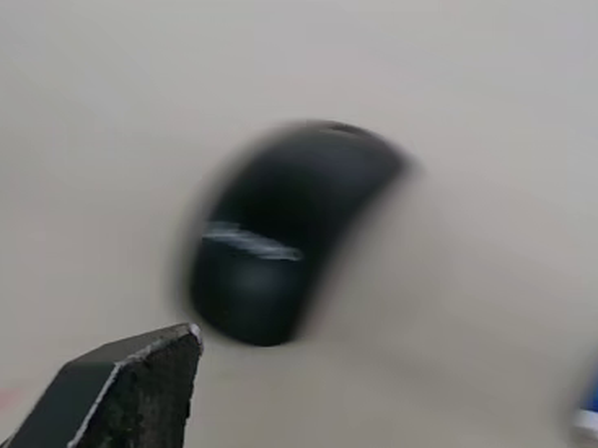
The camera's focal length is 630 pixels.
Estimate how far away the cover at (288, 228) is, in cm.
23.6
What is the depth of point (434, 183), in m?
0.271
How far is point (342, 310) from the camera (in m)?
0.231
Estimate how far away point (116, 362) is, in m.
0.071
